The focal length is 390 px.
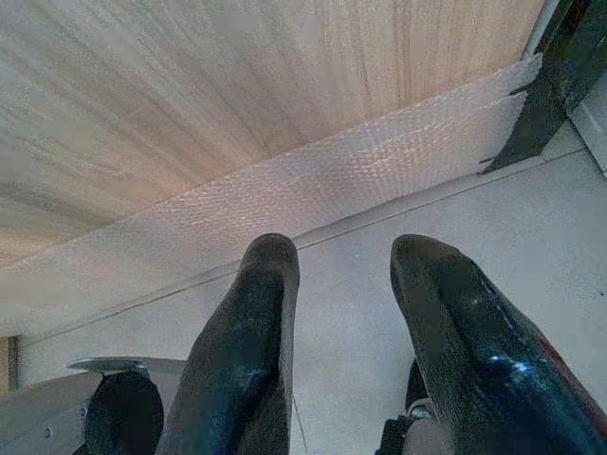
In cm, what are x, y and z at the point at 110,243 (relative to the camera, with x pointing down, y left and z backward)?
(2.5, 24.9, -50.1)

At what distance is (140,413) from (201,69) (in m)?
0.296

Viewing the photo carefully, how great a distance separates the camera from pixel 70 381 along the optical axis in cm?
31.3

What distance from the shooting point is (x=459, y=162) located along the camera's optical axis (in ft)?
1.813

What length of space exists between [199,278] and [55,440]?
1.398ft

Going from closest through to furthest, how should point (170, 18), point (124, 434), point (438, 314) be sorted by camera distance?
point (438, 314) < point (170, 18) < point (124, 434)

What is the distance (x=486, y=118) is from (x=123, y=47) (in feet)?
1.286

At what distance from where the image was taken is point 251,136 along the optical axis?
0.374m

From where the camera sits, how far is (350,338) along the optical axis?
62.6 cm

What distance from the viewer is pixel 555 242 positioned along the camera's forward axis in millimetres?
580

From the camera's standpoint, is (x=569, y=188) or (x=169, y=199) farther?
(x=569, y=188)

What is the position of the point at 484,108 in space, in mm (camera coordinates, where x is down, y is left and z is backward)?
(-132, -210, -428)

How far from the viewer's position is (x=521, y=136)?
20.53 inches

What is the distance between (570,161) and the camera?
23.39 inches

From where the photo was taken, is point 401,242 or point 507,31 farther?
point 507,31

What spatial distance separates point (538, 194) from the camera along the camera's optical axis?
0.599 meters

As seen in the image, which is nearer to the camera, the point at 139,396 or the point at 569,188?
the point at 139,396

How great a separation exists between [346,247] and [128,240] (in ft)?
1.119

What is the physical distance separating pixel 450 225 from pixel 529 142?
0.166 m

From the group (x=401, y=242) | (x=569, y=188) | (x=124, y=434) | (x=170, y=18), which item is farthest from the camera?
(x=569, y=188)

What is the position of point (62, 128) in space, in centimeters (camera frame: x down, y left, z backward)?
(-7.6, 18.7, -29.8)

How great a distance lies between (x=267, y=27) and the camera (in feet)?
0.858

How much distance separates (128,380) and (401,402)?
42.3 centimetres
